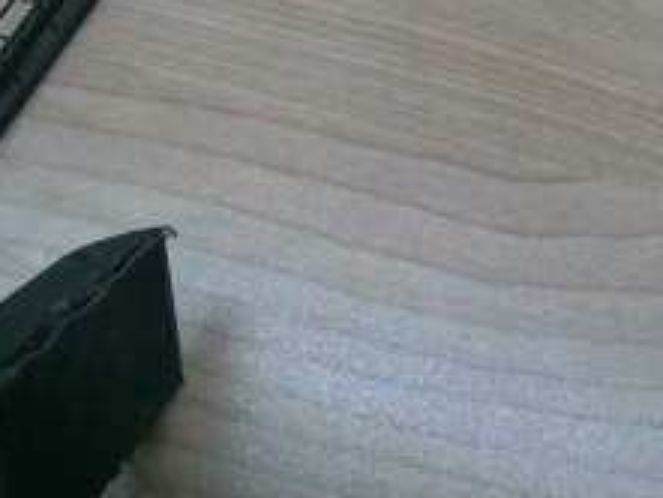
Of the spot at pixel 655,418 and the spot at pixel 58,109, the shallower in depth is the spot at pixel 655,418.
Along the camera's viewing axis, the spot at pixel 61,187 is 119 mm out.
As far as I can tell, the spot at pixel 391,388 is 97 mm from the camera.
The spot at pixel 235,124 lies at roughly 119 mm from the camera.
The spot at pixel 511,271 lies at roughly 101 mm from the camera.
The distance from the camera to the spot at pixel 202,223 is 112 mm.
Measured point to point, the spot at pixel 235,124 and the spot at pixel 391,388 are 55 mm apart.
